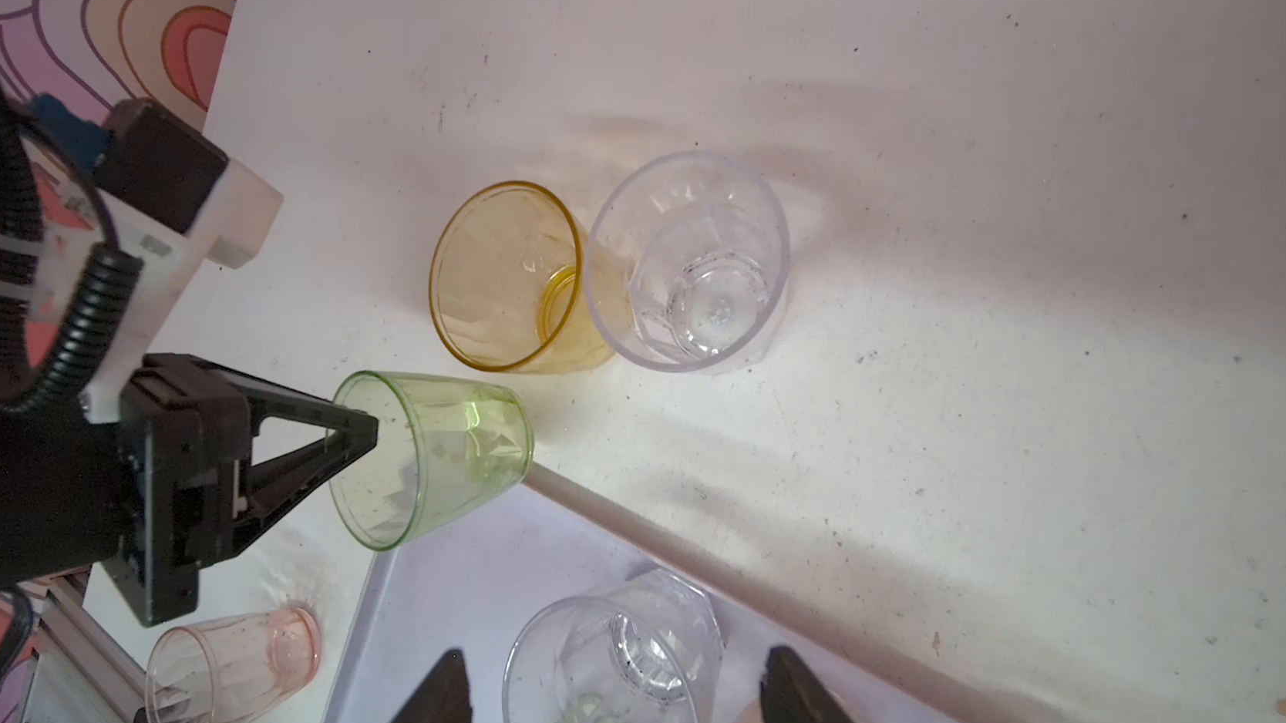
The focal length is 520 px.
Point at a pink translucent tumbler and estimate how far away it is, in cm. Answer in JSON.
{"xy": [229, 667], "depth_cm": 33.6}
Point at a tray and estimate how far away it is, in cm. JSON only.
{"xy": [455, 590], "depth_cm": 33.7}
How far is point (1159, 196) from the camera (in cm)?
22.3
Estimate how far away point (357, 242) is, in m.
0.41
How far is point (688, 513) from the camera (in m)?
0.28
